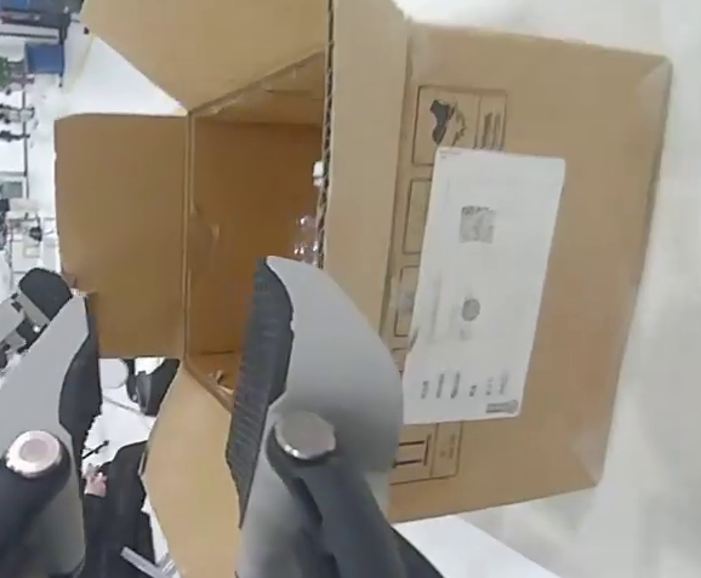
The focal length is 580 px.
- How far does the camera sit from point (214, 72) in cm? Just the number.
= 39.1
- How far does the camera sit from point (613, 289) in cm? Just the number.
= 35.0
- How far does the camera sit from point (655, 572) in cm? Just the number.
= 34.7
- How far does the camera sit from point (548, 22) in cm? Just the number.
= 39.5
